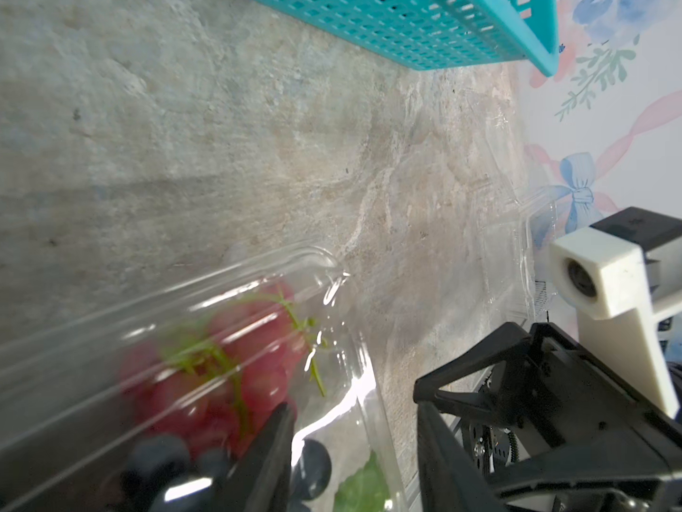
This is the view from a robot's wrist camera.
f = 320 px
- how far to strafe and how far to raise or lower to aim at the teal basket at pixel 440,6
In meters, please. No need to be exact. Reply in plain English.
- 0.04 meters to the right and 0.11 meters up, then it's aligned.
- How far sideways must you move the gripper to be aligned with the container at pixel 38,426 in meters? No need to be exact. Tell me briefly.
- 0.11 meters to the left, roughly.
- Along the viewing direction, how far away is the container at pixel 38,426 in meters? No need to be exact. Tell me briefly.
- Its depth is about 0.11 meters.
